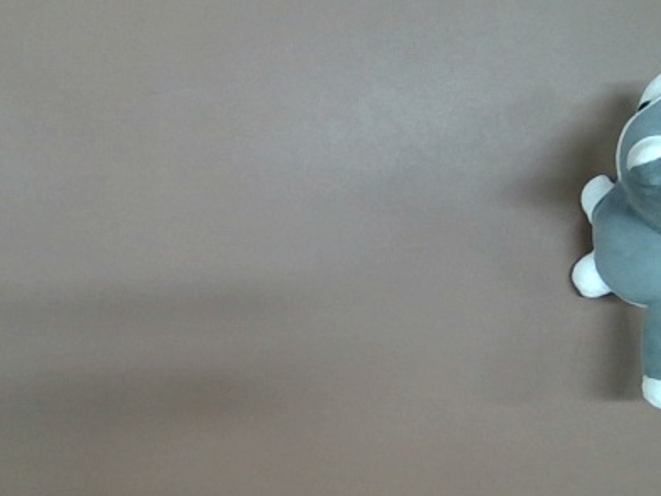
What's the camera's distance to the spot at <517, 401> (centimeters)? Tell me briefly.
Seen from the camera, the spot at <517, 401> lies at a depth of 64.4 cm.
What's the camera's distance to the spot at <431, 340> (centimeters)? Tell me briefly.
Seen from the camera, the spot at <431, 340> lies at a depth of 63.6 cm.
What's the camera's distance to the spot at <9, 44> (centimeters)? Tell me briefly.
Seen from the camera, the spot at <9, 44> lies at a depth of 59.7 cm.
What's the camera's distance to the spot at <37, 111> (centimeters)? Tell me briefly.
Seen from the camera, the spot at <37, 111> lies at a depth of 60.3 cm.
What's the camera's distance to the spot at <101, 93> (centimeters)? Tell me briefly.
Seen from the camera, the spot at <101, 93> lies at a depth of 60.5 cm.
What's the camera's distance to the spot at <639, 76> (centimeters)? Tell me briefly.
Seen from the camera, the spot at <639, 76> lies at a depth of 62.2 cm.
